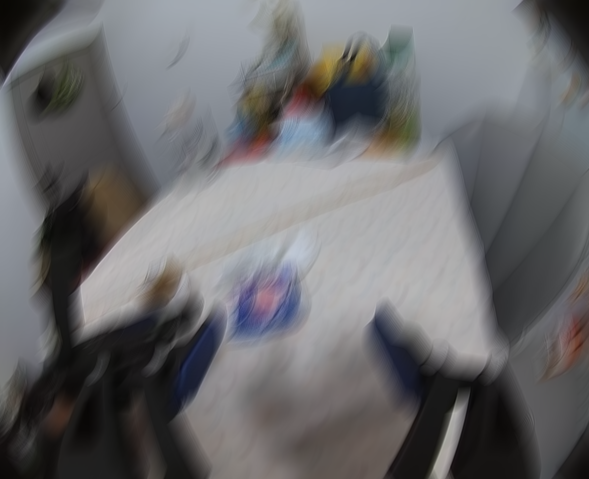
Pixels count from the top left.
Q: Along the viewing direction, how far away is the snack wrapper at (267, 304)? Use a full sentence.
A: Seen from the camera, the snack wrapper at (267, 304) lies at a depth of 20.5 cm.
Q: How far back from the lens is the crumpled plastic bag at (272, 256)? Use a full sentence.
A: The distance from the camera to the crumpled plastic bag at (272, 256) is 25.0 cm.
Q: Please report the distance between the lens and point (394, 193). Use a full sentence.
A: Measured from the camera, point (394, 193) is 33.4 cm away.
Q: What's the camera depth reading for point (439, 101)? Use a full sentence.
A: The range from the camera to point (439, 101) is 61.2 cm.
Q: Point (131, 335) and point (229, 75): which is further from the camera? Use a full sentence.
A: Of the two, point (131, 335) and point (229, 75), the farther is point (229, 75).
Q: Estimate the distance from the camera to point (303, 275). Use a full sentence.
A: By my estimate, point (303, 275) is 25.0 cm from the camera.
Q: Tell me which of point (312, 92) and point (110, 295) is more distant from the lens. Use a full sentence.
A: Depth comparison of point (312, 92) and point (110, 295): the farther is point (312, 92).
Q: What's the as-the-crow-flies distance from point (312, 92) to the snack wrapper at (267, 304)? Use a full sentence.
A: The vector from point (312, 92) to the snack wrapper at (267, 304) has a length of 85.3 cm.
